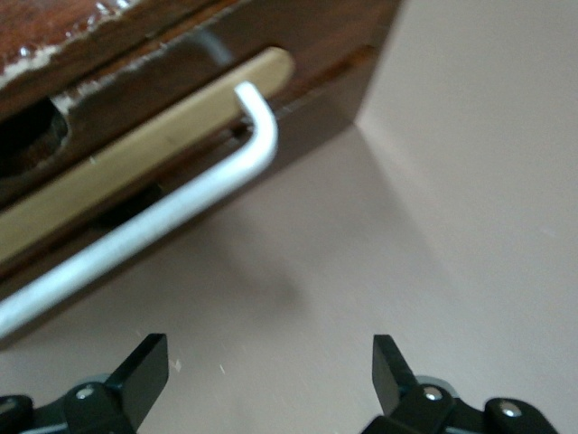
**how far point (186, 330) from the drawer located at (136, 154)
(in millimeters) A rough figure will do. Just the number.**
172

**How far does the drawer located at (136, 154) lie from the point of view of this shot? (in millimeters) A rough figure will do. Just the number.**
150

**Point (242, 70) nearer to the lens than point (231, 334)? Yes or no?**
yes

